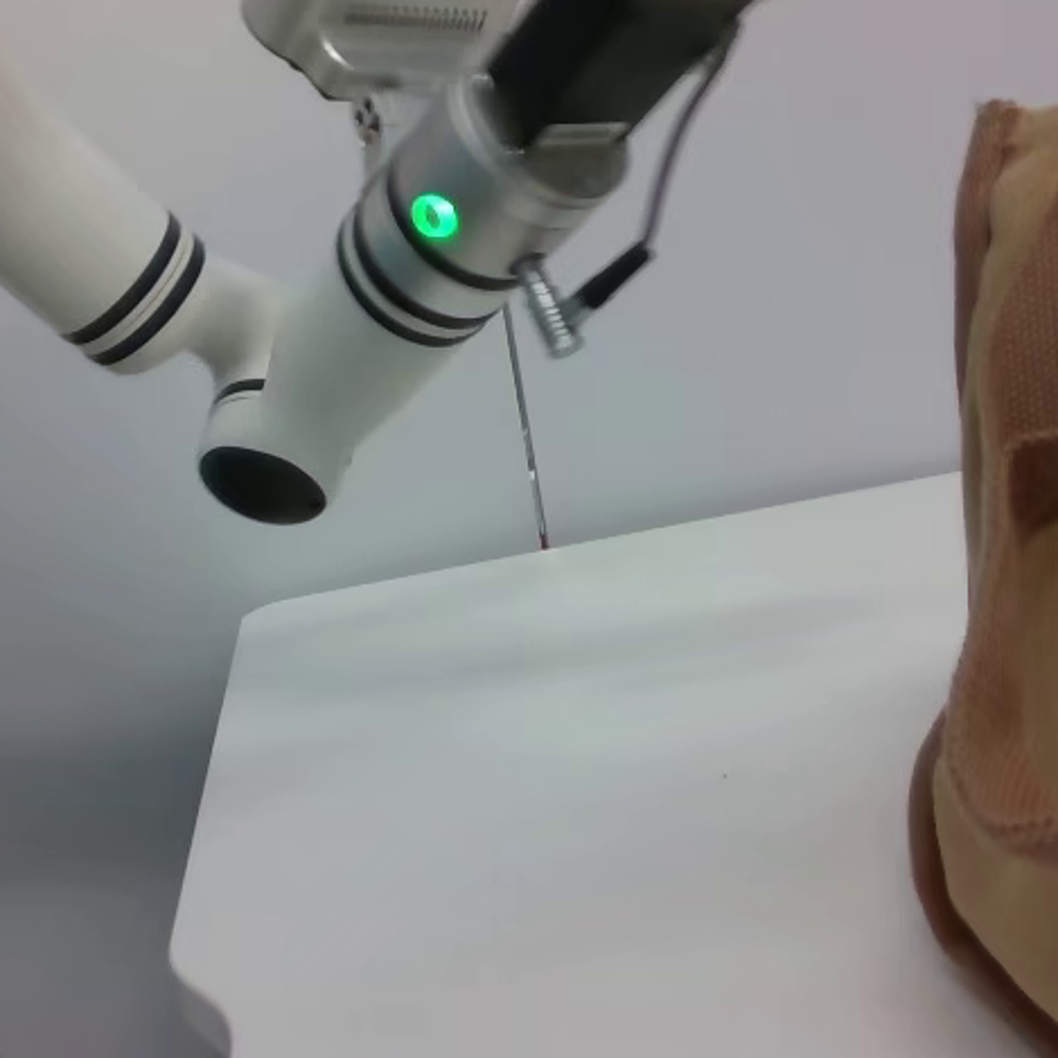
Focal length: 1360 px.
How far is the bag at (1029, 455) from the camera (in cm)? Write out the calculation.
Actual size: about 24.3 cm
Endpoints: (1029, 109), (1029, 1000)
Size in pixels = 1000 - 109 = 891 px
Depth = focal length * actual size / size in pixels = 1360 * 24.3 / 891 = 37.1 cm
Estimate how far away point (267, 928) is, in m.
0.487
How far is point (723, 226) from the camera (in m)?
0.819
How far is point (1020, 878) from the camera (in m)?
0.334
